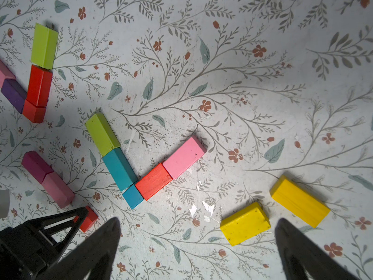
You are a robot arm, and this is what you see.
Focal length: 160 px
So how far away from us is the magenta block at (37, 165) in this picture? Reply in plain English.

The camera depth at the magenta block at (37, 165) is 11.7 in.

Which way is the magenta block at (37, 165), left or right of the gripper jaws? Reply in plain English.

In the photo, the magenta block at (37, 165) is found to the left of the gripper.

